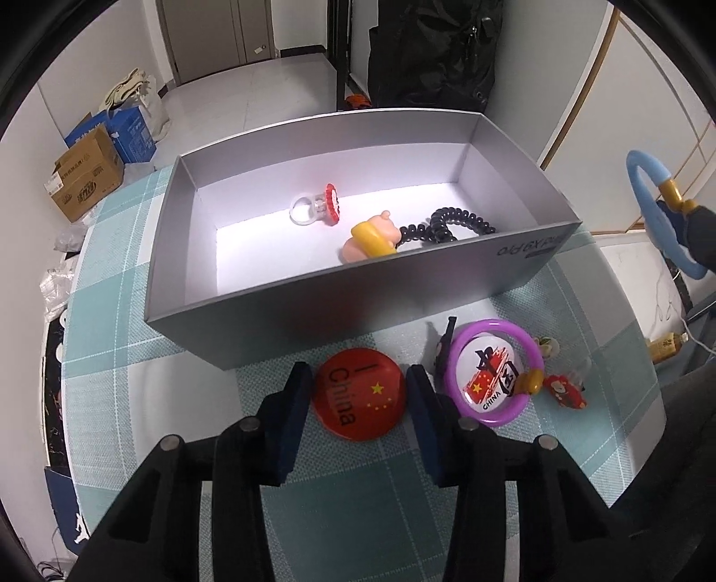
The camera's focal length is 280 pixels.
Out of pixel (158, 244) and pixel (346, 441), which is closer in? pixel (158, 244)
Estimate how far from the lens pixel (314, 510) is. Measure in centimeters. 9.6
Say how far pixel (158, 244) is from pixel (147, 147). Measure in centimeters. 131.2
